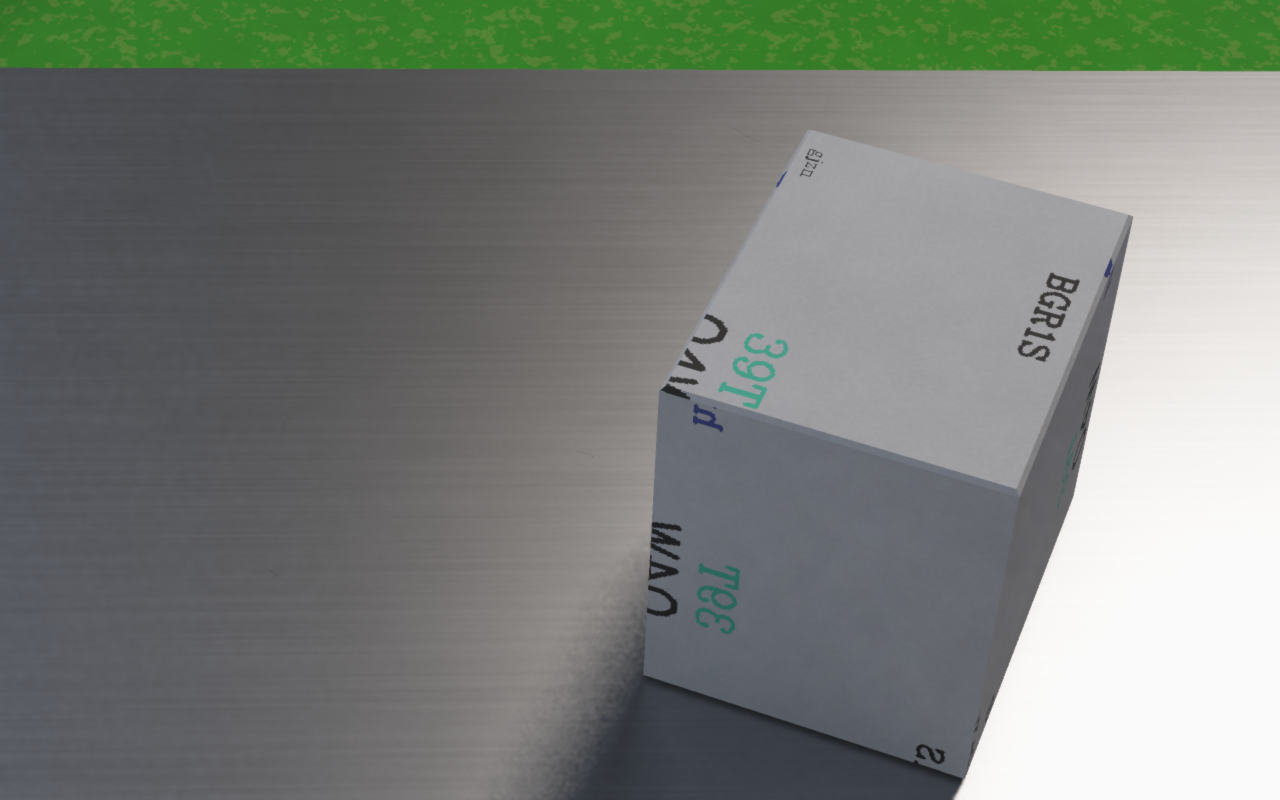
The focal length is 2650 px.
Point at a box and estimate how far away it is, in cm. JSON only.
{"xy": [877, 447], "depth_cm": 41.1}
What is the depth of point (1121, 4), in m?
2.146
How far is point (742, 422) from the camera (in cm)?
41.7
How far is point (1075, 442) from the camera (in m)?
0.473
